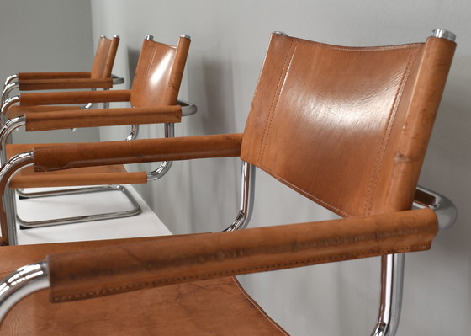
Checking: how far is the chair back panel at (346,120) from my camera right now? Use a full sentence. The chair back panel at (346,120) sits 5 feet from the camera.
